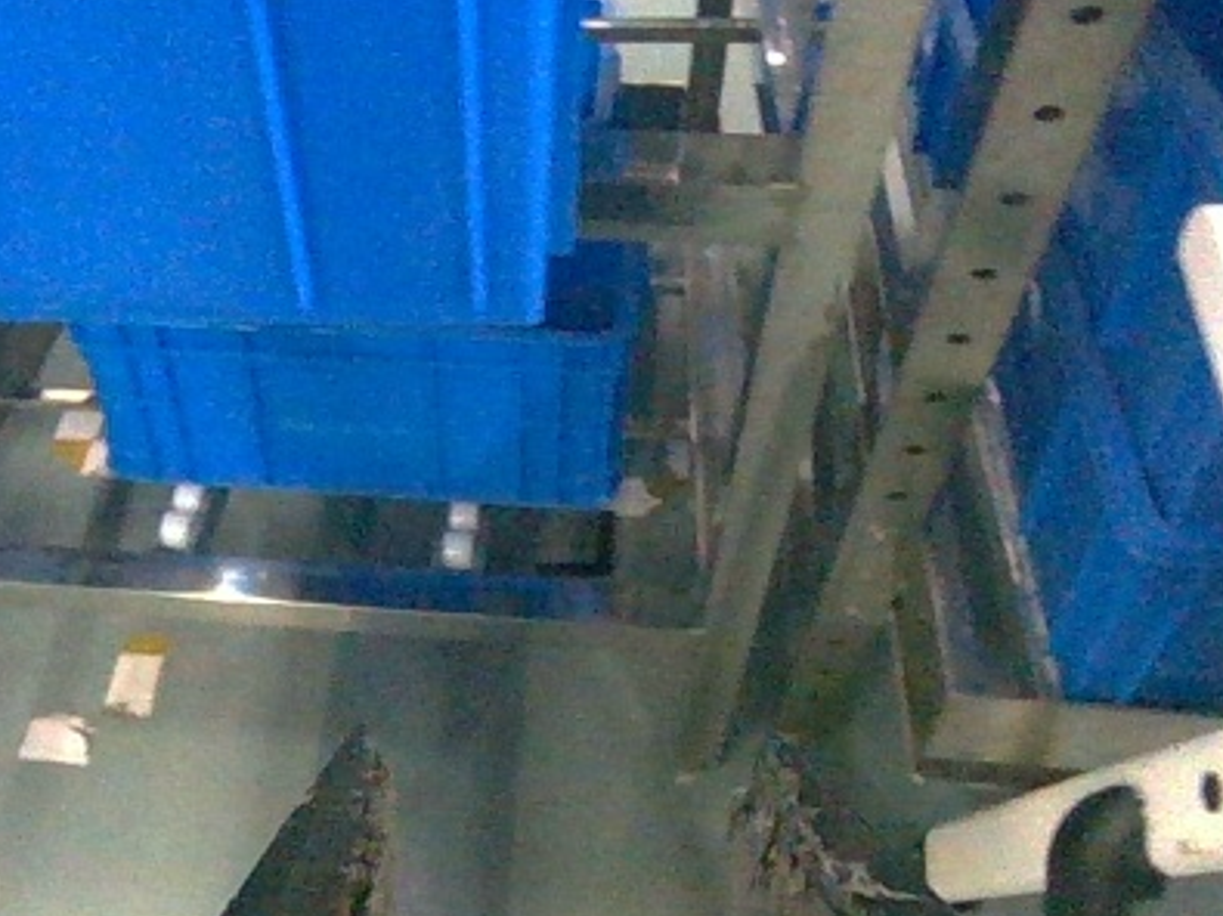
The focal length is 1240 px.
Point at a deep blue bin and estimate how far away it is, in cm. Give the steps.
Location: (438, 416)
Opposite edges: (94, 375), (626, 375)
Apparent span = 626 - 94 = 532 px
Actual span ≈ 40.6 cm
Depth = focal length · actual span / apparent span = 1240 · 40.6 / 532 = 94.6 cm
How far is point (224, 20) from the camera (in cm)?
39.2
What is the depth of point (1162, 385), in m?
0.663
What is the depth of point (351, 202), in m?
0.442
